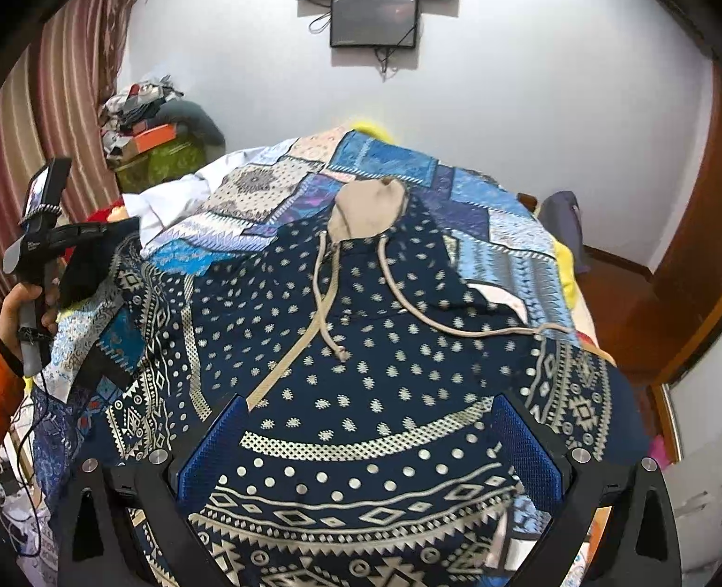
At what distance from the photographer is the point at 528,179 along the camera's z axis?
1307 millimetres

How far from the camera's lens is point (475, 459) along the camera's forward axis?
189 millimetres

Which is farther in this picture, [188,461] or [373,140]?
[373,140]

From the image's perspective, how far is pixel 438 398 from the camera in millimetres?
242

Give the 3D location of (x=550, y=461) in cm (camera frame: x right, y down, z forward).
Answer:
(5.5, 4.8, 6.0)

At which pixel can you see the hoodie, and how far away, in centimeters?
(366, 368), 26.7 centimeters

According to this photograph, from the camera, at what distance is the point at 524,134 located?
1153 millimetres

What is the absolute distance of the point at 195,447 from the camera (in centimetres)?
7.1

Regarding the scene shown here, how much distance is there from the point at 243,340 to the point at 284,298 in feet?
0.244

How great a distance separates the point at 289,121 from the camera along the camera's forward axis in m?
1.365

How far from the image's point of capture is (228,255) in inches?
17.74

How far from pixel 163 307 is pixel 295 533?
34.2 centimetres

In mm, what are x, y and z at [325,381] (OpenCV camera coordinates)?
(-33, 82, 259)

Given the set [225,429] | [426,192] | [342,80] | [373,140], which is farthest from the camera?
[342,80]

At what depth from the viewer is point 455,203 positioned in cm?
54.1

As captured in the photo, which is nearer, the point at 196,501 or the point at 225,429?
the point at 196,501

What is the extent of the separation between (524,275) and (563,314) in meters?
0.085

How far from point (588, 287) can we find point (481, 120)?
1.054 m
